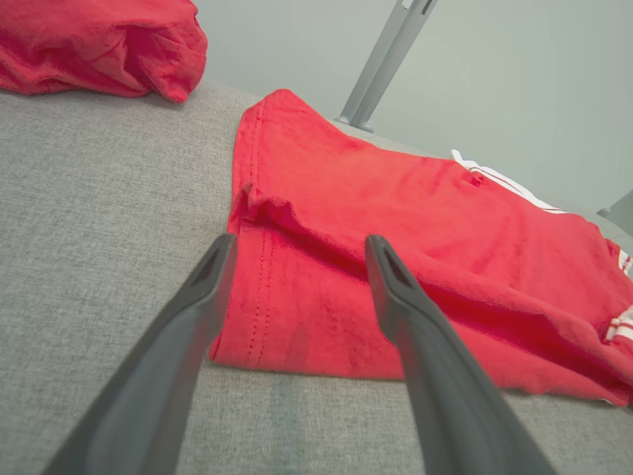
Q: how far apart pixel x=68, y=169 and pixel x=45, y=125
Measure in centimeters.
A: Approx. 4 cm.
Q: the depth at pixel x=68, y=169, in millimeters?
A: Approx. 152 mm.
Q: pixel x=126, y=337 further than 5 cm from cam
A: Yes.
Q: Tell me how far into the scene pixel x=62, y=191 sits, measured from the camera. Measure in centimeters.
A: Approx. 14 cm.
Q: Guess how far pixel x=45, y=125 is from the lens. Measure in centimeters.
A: Approx. 16 cm.
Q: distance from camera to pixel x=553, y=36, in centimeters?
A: Approx. 62 cm.
